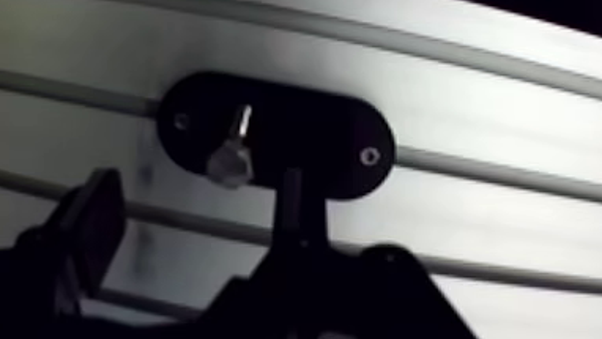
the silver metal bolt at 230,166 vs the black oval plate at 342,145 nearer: silver metal bolt
